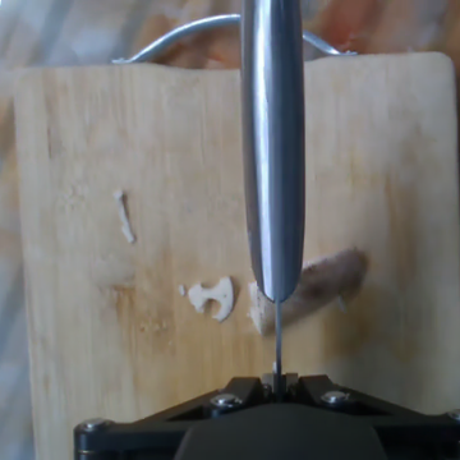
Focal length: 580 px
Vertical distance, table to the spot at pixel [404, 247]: 1.8 centimetres
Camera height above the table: 32.5 centimetres
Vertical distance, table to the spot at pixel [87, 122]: 1.7 centimetres
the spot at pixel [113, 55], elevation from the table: 0.0 centimetres
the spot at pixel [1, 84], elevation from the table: 0.0 centimetres
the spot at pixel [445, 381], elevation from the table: 1.8 centimetres
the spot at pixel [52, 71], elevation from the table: 1.6 centimetres
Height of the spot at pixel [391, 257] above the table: 1.8 centimetres
